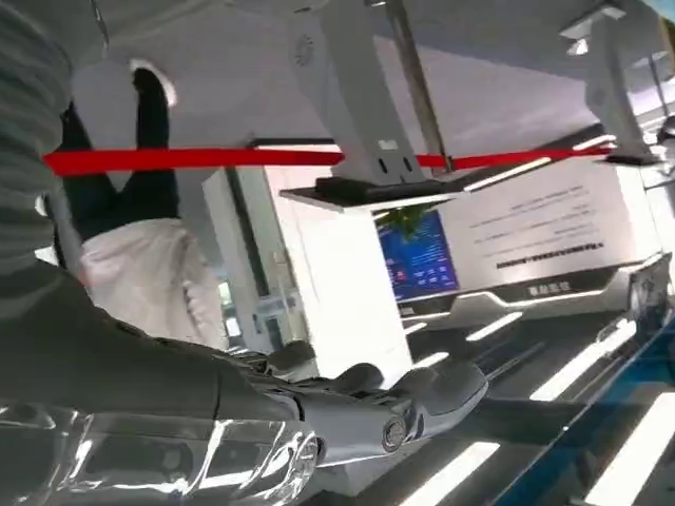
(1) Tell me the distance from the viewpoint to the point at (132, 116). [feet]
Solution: 8.7 feet.
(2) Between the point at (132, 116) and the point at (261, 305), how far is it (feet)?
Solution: 5.8 feet.
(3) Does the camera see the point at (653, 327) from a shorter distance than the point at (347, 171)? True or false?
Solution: False.
